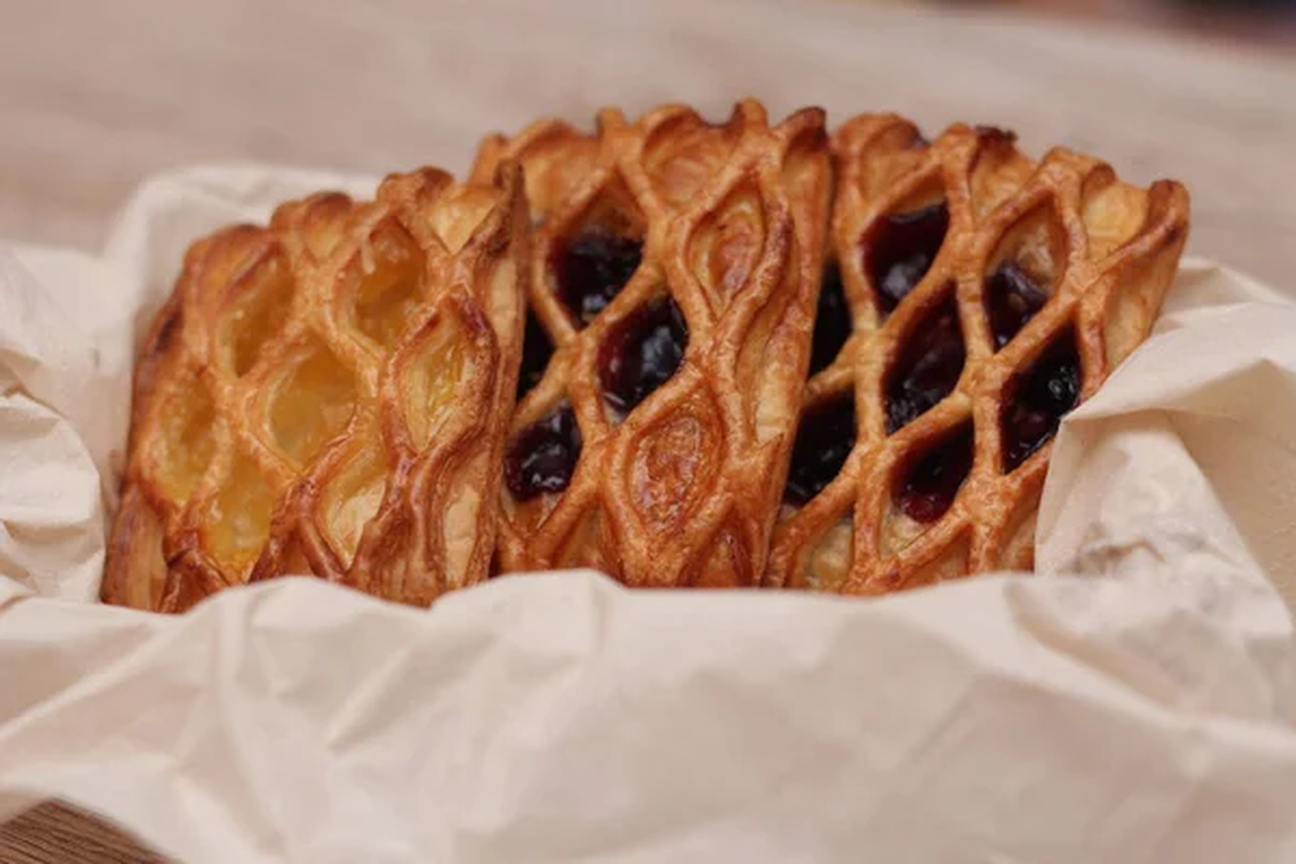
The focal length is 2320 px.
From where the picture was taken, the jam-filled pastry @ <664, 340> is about 50 centimeters away.
